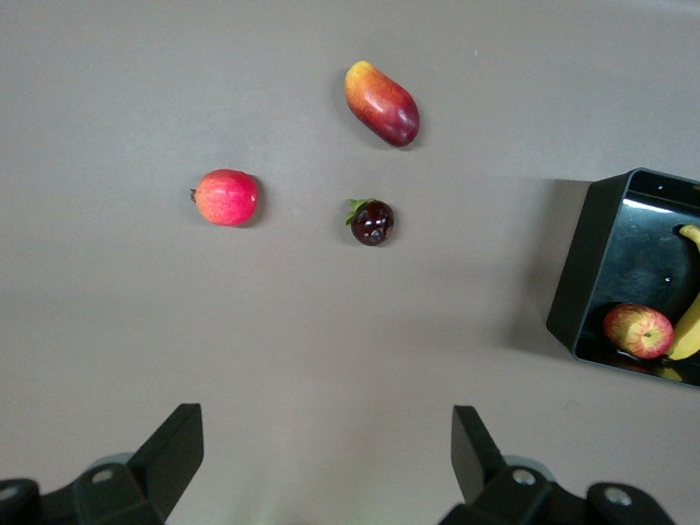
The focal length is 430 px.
Question: Does nudging the small dark fruit at (370,219) on its right side, as the camera sees it, move it closer or farther, relative to the apple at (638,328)?
Answer: farther

Question: To tow the apple toward the nearer side edge of the picture, do you pull it right?
Answer: yes

Question: Which way should a wrist camera swing, left or right, to re-center its view from the mango-like fruit at (377,101) to the banana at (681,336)?
Answer: right

Question: Sweeping your eyes across the image from left to right, which do you reach first, the banana or the mango-like fruit at (377,101)?
Answer: the mango-like fruit

Question: If the gripper ignored the item closer to the image's top edge, which of the small dark fruit at (370,219) or the apple would it pick?
Answer: the apple

